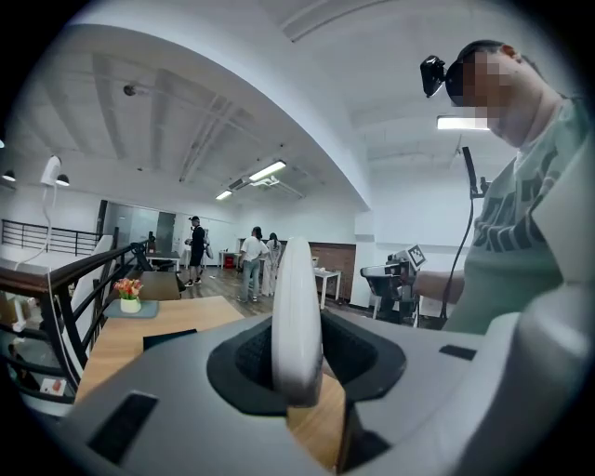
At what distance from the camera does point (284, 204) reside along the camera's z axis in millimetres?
4520

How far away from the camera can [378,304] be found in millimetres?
2569

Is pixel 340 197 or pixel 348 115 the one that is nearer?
pixel 348 115

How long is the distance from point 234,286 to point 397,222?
165.38 inches

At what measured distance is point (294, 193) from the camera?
3.955 meters

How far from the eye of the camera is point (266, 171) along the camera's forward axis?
2.866m

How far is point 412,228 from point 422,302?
138.9 centimetres

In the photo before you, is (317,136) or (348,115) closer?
(317,136)

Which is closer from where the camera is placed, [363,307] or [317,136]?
[317,136]

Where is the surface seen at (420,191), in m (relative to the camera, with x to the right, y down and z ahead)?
(2.373, -0.992, 2.183)

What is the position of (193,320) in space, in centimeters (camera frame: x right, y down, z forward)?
(-60.6, 45.2, 62.7)

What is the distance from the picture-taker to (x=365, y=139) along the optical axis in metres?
2.175

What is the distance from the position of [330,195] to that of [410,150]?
6.885 feet

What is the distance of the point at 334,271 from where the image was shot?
127.68 inches

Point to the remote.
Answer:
(297,316)

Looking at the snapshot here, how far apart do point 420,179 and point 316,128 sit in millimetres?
2525

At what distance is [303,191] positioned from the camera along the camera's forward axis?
4102 millimetres

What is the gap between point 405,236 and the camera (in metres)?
2.362
